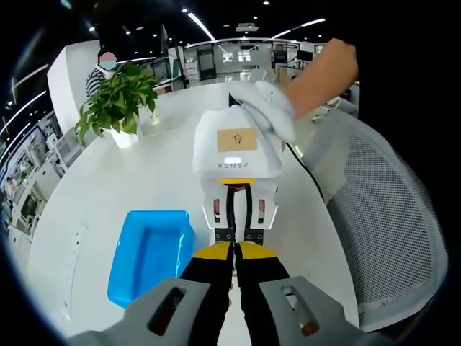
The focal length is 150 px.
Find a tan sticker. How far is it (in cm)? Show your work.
Position in the image: (234, 140)
Opposite edges: (217, 140), (256, 138)
Size in pixels = sqrt((256 - 217)^2 + (140 - 138)^2) = 39 px
Physical size ≈ 2.4 cm
Distance from the camera = focal length * physical size / size in pixels = 150 * 2.4 / 39 = 9.2 cm
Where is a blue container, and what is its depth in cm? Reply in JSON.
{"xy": [154, 251], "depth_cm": 21.3}
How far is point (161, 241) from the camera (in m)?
0.23
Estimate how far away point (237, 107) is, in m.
0.10
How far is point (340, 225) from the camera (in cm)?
23.5
